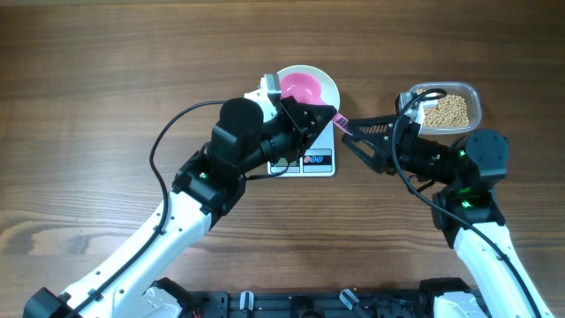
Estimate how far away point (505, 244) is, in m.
0.531
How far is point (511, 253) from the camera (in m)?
0.519
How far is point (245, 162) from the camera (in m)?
0.569
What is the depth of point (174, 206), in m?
0.500
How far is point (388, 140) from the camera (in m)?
0.594
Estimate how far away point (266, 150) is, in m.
0.581
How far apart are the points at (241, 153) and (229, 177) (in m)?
0.047
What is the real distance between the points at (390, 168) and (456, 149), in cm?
10.5
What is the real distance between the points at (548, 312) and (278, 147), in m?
0.387
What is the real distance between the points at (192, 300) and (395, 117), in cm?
45.8
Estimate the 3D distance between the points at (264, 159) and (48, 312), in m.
0.327
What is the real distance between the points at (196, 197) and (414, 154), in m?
0.328
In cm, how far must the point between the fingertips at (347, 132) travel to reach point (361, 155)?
5.3
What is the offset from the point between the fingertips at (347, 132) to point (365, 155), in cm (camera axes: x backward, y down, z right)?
-2.6, 3.7, 3.4
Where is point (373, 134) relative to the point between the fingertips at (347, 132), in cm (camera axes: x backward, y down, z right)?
-3.4, 0.2, 5.0
